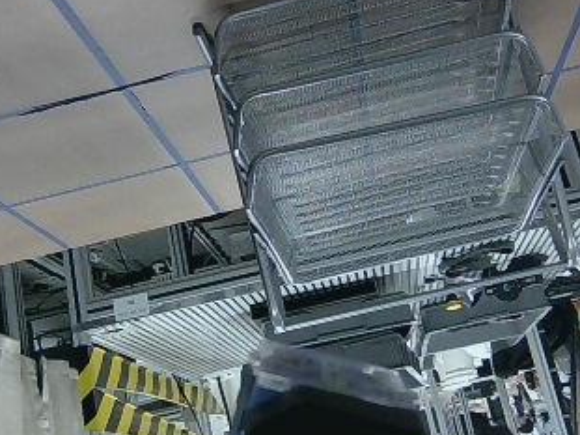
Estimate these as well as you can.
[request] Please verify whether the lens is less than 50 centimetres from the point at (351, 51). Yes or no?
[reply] No.
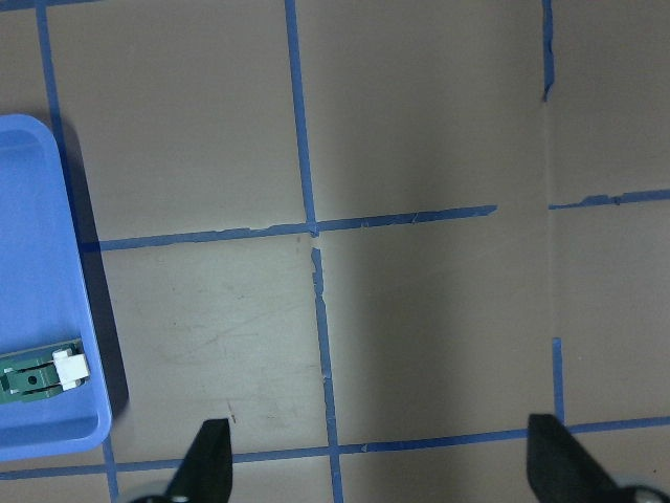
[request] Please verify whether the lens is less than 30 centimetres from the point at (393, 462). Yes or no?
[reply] No.
